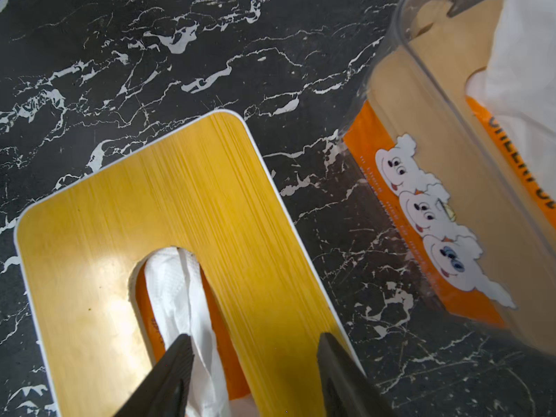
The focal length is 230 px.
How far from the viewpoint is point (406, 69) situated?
13.8 centimetres

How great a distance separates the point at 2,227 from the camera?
197 mm

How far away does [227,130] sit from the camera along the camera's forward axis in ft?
0.384

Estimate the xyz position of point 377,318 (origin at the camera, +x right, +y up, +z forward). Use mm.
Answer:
(79, -83, 195)

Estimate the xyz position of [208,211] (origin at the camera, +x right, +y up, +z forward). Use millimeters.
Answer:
(-34, -1, 110)

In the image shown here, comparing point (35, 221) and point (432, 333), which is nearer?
point (35, 221)

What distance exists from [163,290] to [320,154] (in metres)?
0.166

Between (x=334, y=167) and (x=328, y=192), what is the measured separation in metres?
0.022

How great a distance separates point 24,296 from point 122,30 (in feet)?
0.860

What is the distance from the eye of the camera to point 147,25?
23.3 centimetres

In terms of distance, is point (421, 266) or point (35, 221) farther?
point (421, 266)

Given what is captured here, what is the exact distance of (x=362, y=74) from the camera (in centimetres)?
23.0

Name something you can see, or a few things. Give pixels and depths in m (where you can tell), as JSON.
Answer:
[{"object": "clear tissue holder", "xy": [473, 180]}, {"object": "yellow wood-grain lid", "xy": [185, 202], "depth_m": 0.110}]

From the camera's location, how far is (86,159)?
209 mm

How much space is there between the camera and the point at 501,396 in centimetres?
18.9

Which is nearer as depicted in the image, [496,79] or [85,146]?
[496,79]

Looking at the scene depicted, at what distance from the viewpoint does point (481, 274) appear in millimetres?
132

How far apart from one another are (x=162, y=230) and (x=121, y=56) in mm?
224
